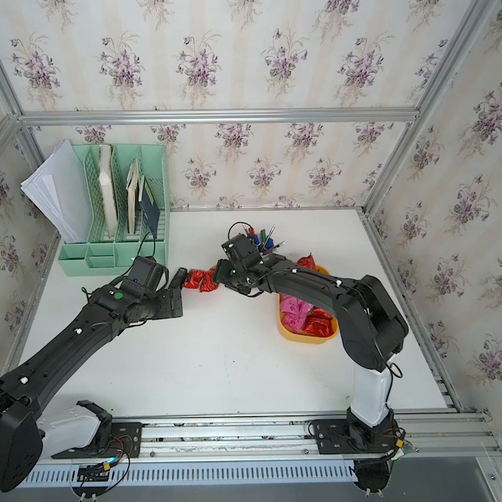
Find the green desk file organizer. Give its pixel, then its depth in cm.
(127, 190), 99.9 cm
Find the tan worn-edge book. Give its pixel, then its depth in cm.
(131, 186), 100.4 cm
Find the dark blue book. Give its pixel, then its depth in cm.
(148, 204), 112.7 cm
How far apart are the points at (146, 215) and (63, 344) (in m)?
0.617
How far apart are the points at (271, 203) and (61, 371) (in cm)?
99.5
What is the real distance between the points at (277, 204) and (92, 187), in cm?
69.3
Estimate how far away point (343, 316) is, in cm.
50.8
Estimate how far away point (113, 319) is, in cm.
53.6
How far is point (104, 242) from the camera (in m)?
1.138
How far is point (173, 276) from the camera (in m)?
0.996
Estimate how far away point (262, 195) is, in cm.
124.7
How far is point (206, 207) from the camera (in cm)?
127.9
